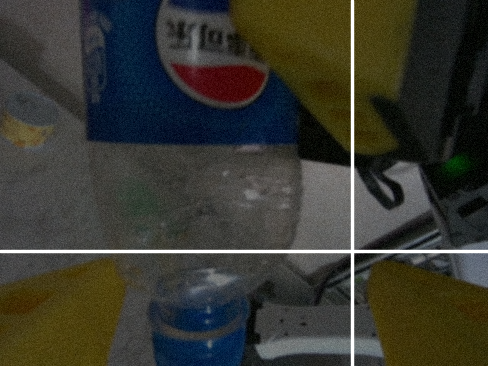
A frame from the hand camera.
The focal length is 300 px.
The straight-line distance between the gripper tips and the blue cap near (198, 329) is 0.02 m.
